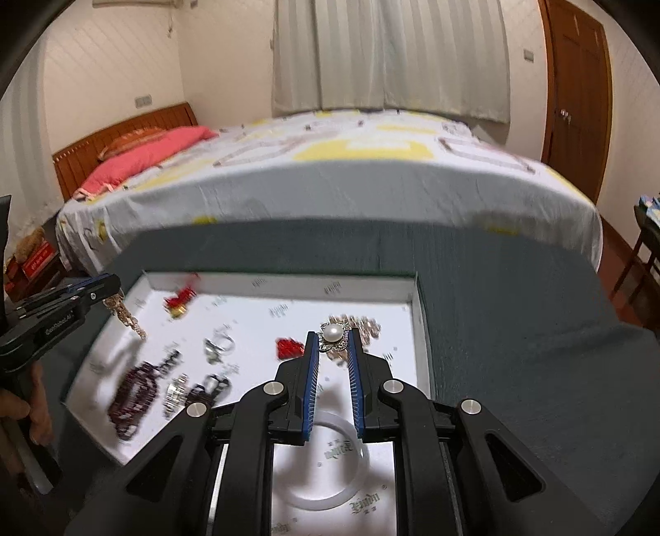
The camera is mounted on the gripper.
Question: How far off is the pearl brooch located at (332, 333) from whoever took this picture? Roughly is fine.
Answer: 0.13 m

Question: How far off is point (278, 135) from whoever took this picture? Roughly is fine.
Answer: 0.79 m

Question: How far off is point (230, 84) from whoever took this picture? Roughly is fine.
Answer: 1.44 m

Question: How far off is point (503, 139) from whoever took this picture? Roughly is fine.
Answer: 1.31 m

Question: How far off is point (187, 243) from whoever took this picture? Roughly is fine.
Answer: 0.40 m

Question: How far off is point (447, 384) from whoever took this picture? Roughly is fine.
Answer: 0.17 m

